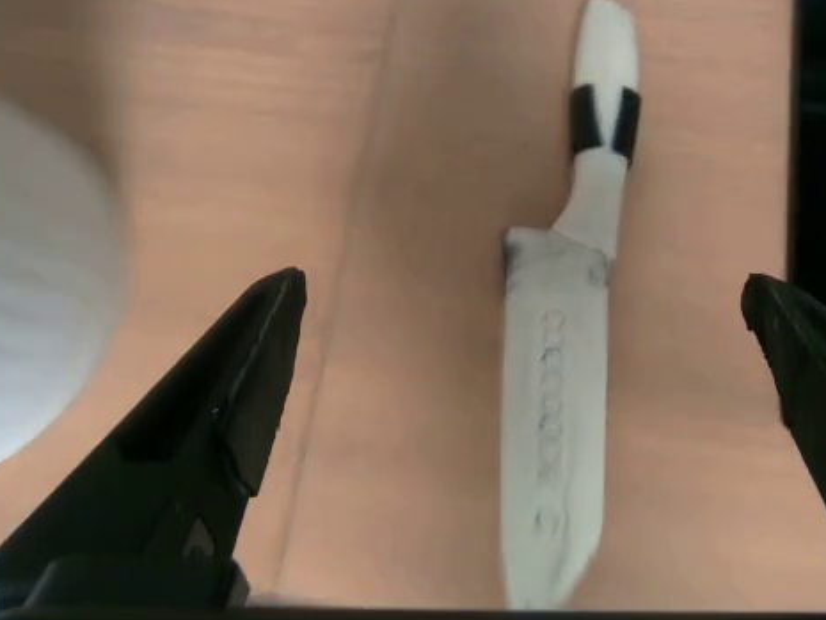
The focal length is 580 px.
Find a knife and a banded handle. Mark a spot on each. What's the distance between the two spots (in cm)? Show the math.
Knife: at (551, 411), depth ~ 24.6 cm
Banded handle: at (606, 91), depth ~ 27.4 cm
Difference across the image ~ 14.9 cm
Depth difference = 27.4 - 24.6 = 2.8 cm
Distance = sqrt(difference across the image**2 + depth difference**2) = sqrt(14.9**2 + 2.8**2) = 15.2 cm
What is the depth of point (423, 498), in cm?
24.8
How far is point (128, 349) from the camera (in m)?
0.261
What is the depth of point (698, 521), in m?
0.247
